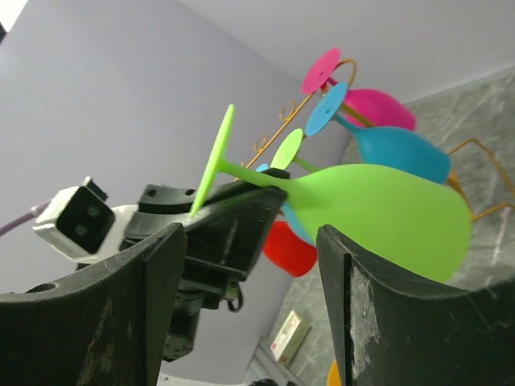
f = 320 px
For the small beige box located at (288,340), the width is 59 millimetres.
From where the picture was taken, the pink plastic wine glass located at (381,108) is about 455 millimetres away.
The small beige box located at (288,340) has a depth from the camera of 727 millimetres.
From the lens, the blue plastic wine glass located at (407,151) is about 375 millimetres away.
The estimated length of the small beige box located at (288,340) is 118 millimetres.
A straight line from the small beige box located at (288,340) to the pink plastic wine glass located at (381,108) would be 549 millimetres long.
